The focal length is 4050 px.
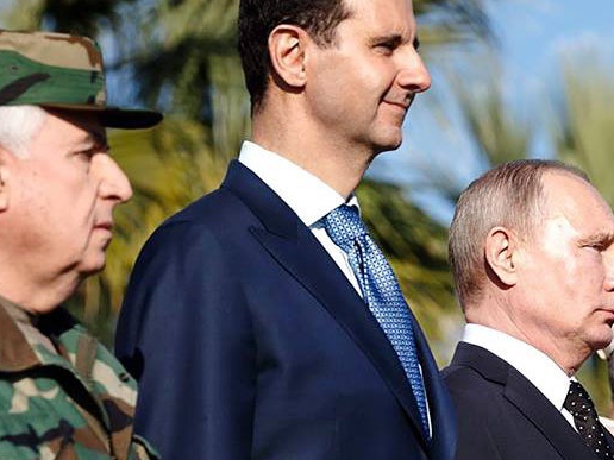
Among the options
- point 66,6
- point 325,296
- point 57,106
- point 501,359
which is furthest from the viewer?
point 66,6

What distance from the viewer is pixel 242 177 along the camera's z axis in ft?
21.4

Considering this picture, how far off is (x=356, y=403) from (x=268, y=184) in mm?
690

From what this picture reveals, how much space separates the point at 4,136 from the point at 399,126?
1.71m

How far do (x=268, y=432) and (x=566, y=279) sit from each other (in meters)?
2.08

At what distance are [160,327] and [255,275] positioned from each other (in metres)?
0.26

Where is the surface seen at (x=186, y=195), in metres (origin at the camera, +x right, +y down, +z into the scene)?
(-0.51, -0.15, 17.05)

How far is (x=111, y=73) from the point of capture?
61.0 ft

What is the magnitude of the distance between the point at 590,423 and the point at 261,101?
4.67 feet

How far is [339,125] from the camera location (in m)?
6.55

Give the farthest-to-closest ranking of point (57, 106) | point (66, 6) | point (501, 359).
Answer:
point (66, 6) > point (501, 359) > point (57, 106)

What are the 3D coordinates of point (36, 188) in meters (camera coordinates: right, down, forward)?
(-0.33, -0.05, 5.01)

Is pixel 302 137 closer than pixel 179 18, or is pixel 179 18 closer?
pixel 302 137

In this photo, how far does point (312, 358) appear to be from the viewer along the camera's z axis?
19.3ft

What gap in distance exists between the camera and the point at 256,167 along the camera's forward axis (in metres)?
6.60

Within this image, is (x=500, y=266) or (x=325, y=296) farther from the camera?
(x=500, y=266)

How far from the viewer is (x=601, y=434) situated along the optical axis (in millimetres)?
7923

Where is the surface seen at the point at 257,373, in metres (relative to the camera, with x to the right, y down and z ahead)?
(-0.07, 0.21, 5.87)

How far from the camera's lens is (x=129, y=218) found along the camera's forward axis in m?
17.0

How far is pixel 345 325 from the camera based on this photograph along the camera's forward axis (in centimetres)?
603

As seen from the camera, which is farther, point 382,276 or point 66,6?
point 66,6

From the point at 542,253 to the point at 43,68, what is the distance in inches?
112

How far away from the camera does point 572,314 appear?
7725mm
